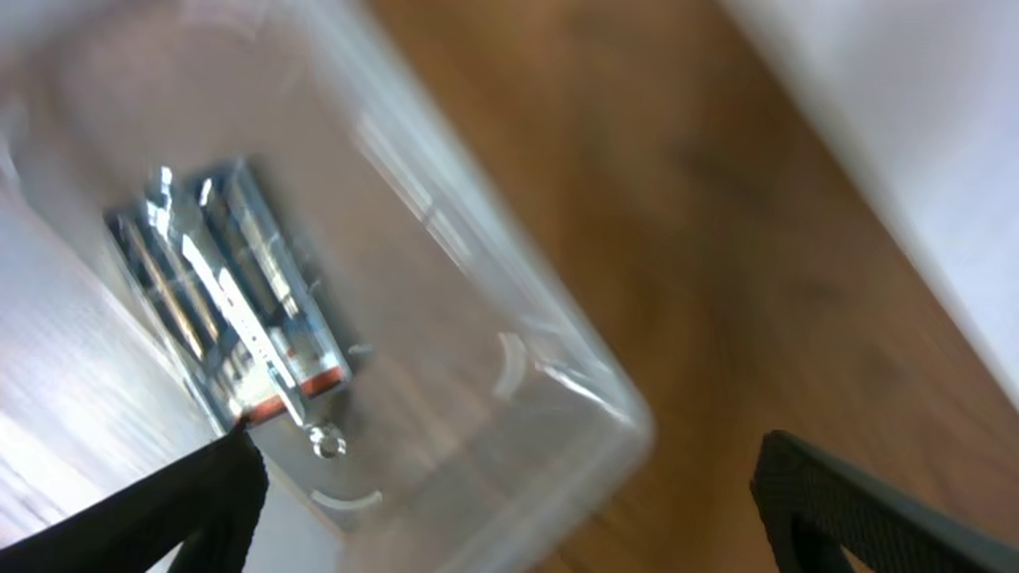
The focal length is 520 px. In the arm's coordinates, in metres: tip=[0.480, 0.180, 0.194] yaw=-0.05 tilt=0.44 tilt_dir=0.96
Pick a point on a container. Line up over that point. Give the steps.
Container: pixel (486, 413)
Where the gripper would land: (416, 323)
Offset right in the image ≈ 0.042 m
Offset up in the image ≈ -0.056 m
Image right, in the arm's axes = (cos(yaw), sin(yaw)) = (cos(-0.05), sin(-0.05)) = (0.999, -0.050)
Image up, in the arm's axes = (-sin(yaw), cos(yaw)) = (0.050, 0.999)
Move = offset right · image right + offset up · image up = 0.042 · (0.999, -0.050) + (-0.056) · (0.050, 0.999) = (0.039, -0.058) m
Target = tip + move = (0.480, 0.180) + (0.039, -0.058) = (0.519, 0.122) m
Length of the move = √(0.039² + (-0.058)²) = 0.070 m
Lined up before moving (within 0.02 m)? 0.070 ≥ 0.02, so no
